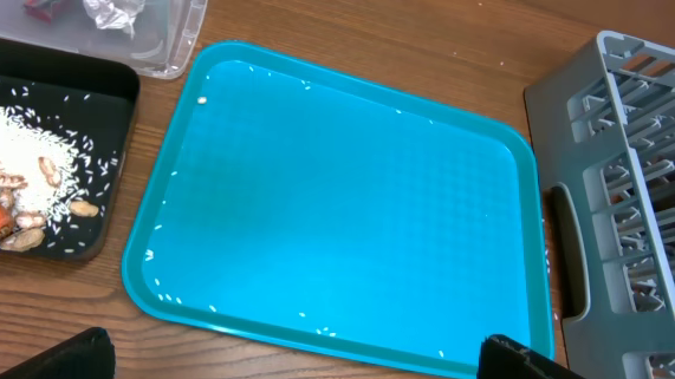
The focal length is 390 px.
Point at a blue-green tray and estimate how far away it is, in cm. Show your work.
Position in the image: (337, 237)
Opposite edges: (153, 170), (544, 256)
Apparent span = sqrt((544 - 153)^2 + (256 - 170)^2) = 400 px
Real span ≈ 41.0 cm
Depth = focal length * real span / apparent span = 390 * 41.0 / 400 = 40.0 cm
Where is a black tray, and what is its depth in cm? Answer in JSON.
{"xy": [58, 74], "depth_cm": 35.6}
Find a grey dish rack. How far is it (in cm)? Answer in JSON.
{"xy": [599, 105], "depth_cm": 41.5}
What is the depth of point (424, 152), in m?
0.442
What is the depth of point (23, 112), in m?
0.349
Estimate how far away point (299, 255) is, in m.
0.362
